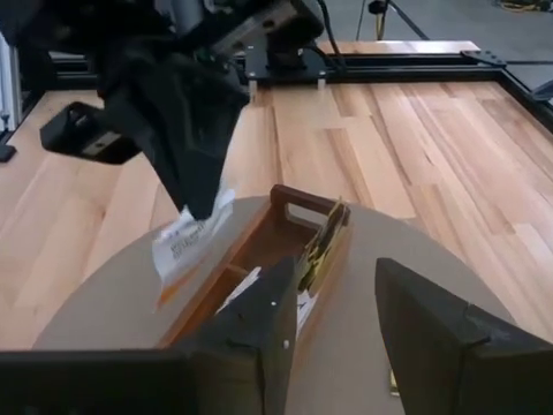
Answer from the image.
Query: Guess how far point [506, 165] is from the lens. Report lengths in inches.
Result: 17.5
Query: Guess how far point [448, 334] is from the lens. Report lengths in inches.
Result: 2.5
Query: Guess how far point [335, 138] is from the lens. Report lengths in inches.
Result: 19.1
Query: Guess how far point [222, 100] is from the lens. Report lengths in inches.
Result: 8.6
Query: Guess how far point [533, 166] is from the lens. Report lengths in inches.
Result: 17.4
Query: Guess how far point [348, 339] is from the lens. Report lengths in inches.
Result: 11.2
